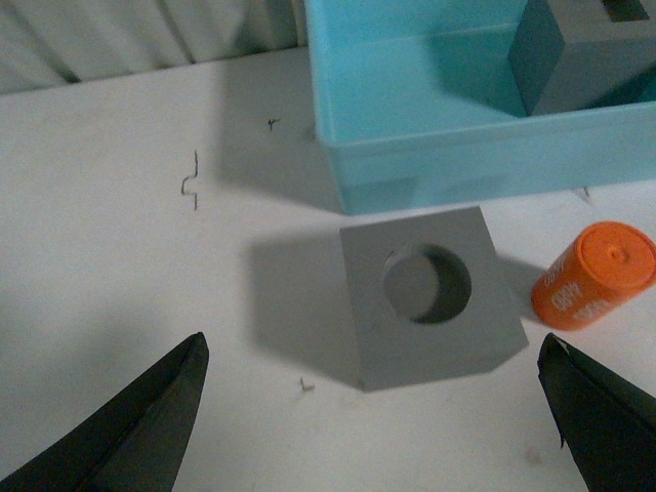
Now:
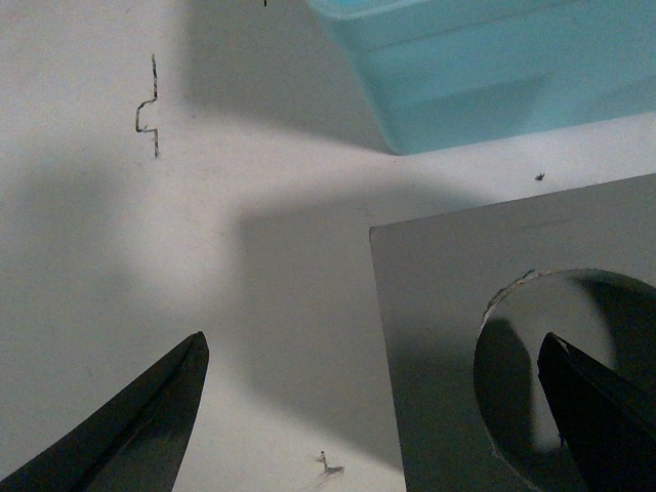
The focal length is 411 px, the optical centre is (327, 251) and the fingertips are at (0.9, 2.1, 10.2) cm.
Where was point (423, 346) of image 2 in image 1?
[362, 272]
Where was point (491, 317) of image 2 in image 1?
[390, 264]
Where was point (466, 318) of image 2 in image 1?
[379, 260]
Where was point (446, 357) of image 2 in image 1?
[372, 275]
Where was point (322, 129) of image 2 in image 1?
[304, 199]
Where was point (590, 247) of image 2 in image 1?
[427, 236]
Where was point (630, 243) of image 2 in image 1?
[445, 234]
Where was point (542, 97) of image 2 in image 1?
[417, 188]
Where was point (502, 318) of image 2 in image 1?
[395, 267]
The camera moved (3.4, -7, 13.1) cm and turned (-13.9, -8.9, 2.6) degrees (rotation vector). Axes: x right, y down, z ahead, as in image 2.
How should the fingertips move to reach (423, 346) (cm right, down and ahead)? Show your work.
In image 1: (362, 272)
Lens distortion: small
With the camera's turn undone = (362, 272) rotated by (13.9, 8.9, -2.6) degrees = (428, 167)
Disparity in y = 167 - 346 = -179 px
Pixels from centre = 167 - 251 = -84 px
Depth = (focal length * move down - pixels from centre * move ahead) / disparity = (411 * (-7) - (-84) * 13.1) / (-179) = (-2877 - (-1100.4)) / (-179) = -1776.6 / (-179) = 9.9 cm
Right of the camera = (x - centre x) * depth / focal length = (423 - 327) * 9.9 / 411 = 2.3 cm
Down from the camera = (y - centre y) * depth / focal length = (346 - 251) * 9.9 / 411 = 2.3 cm
From the fingertips = (right, down, depth) - fingertips = (2.3, 2.3, 9.9) - (0.9, 2.1, 10.2) = (1.4, 0.2, -0.3) cm
If I closed now, would that point be between the fingertips? yes
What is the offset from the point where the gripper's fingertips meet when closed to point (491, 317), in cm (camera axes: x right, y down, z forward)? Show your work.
In image 1: (390, 264)
Lens distortion: small
With the camera's turn undone = (390, 264) rotated by (13.9, 8.9, -2.6) degrees = (458, 157)
Disparity in y = 157 - 317 = -160 px
Pixels from centre = 157 - 251 = -94 px
Depth = (focal length * move down - pixels from centre * move ahead) / disparity = (411 * (-7) - (-94) * 13.1) / (-160) = (-2877 - (-1231.4)) / (-160) = -1645.6 / (-160) = 10.3 cm
Right of the camera = (x - centre x) * depth / focal length = (491 - 327) * 10.3 / 411 = 4.1 cm
Down from the camera = (y - centre y) * depth / focal length = (317 - 251) * 10.3 / 411 = 1.7 cm
From the fingertips = (right, down, depth) - fingertips = (4.1, 1.7, 10.3) - (0.9, 2.1, 10.2) = (3.2, -0.4, 0.1) cm
If I closed now, would that point be between the fingertips? maybe
